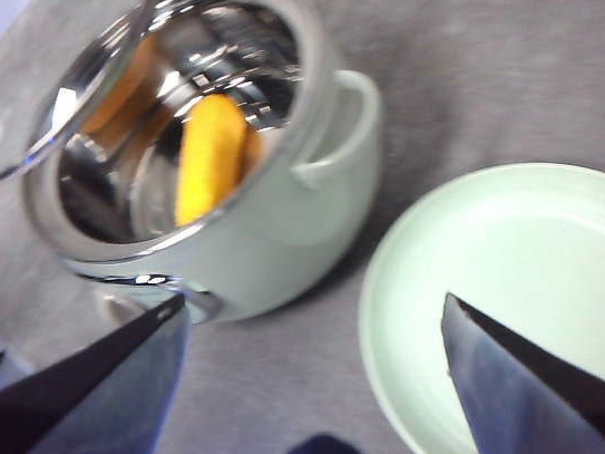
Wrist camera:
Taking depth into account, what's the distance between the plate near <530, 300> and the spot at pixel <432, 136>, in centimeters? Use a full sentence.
The vector from the plate near <530, 300> to the spot at pixel <432, 136> has a length of 15.1 cm.

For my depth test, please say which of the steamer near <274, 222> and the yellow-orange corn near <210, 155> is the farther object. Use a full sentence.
When the steamer near <274, 222> and the yellow-orange corn near <210, 155> are compared by camera distance, the farther is the yellow-orange corn.

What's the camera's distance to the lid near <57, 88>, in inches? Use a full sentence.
The lid near <57, 88> sits 16.0 in from the camera.

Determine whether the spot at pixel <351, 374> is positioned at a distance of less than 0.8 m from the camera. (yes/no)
Yes.

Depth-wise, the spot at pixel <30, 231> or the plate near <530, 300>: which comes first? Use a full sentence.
In the comparison between the spot at pixel <30, 231> and the plate near <530, 300>, the closer to the camera is the plate near <530, 300>.

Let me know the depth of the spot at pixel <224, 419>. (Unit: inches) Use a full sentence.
Looking through the camera, the spot at pixel <224, 419> is about 14.7 in away.

